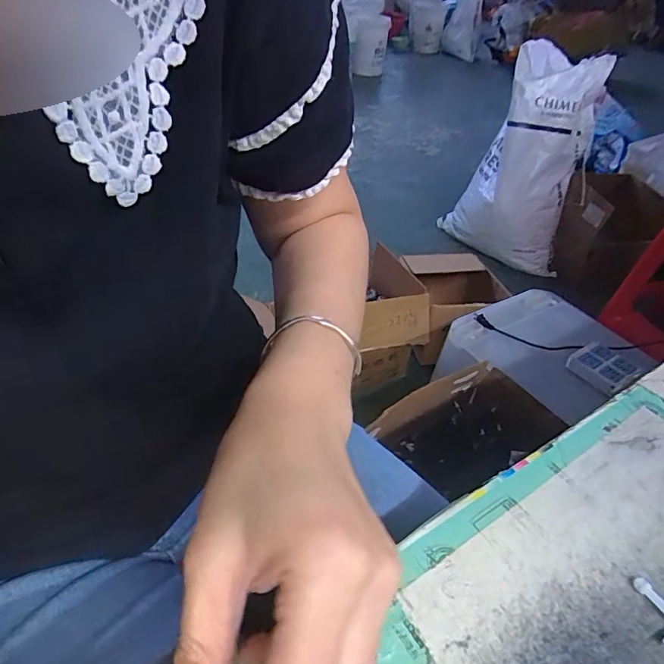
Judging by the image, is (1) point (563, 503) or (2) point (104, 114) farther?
(1) point (563, 503)

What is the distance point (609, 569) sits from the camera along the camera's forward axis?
0.227 metres

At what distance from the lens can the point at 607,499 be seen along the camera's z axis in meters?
0.256

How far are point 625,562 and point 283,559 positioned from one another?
0.638ft

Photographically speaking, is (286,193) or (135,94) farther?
(286,193)

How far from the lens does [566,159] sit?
1.480m

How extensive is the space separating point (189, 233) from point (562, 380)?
2.773 ft

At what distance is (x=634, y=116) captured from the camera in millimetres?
2138

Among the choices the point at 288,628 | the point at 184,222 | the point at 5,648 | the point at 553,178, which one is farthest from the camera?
the point at 553,178

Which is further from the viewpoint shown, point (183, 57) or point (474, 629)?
point (474, 629)

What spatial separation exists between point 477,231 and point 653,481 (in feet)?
4.757

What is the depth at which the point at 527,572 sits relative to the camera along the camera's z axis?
223 mm

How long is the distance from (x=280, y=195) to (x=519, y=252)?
63.46 inches

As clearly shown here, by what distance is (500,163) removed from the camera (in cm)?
156.1

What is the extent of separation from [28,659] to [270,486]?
0.181m

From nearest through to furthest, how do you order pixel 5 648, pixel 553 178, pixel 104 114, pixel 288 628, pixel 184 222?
pixel 288 628 < pixel 104 114 < pixel 184 222 < pixel 5 648 < pixel 553 178

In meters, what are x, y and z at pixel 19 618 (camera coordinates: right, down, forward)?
(-0.161, 0.148, 0.239)

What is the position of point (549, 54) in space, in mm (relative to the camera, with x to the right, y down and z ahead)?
(727, -930, 1552)

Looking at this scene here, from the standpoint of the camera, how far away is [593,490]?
25.8 centimetres

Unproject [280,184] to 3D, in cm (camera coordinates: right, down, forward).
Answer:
(-3.0, -8.5, 26.9)

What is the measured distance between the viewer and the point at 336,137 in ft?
0.864

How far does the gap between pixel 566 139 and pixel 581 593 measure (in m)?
1.553

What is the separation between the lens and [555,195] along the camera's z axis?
1617 mm
